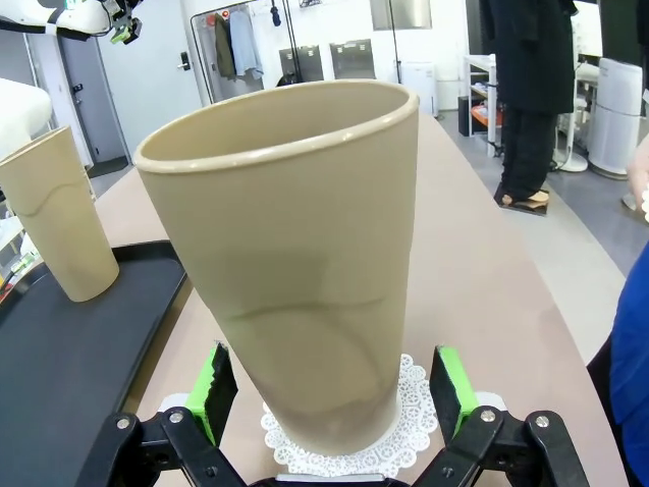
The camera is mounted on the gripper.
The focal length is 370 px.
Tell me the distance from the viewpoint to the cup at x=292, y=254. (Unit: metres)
About 0.084 m
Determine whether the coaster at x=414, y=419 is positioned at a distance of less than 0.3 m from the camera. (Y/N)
Y
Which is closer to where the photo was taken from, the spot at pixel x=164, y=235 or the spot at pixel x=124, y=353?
The spot at pixel x=124, y=353
